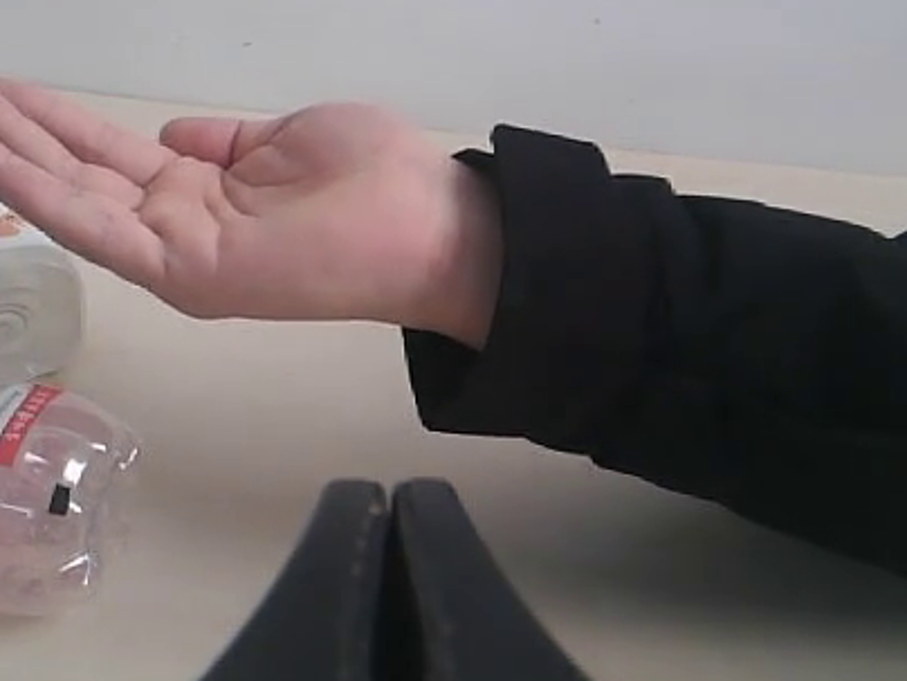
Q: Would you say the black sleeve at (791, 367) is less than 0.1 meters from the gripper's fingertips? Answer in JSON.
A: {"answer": false}
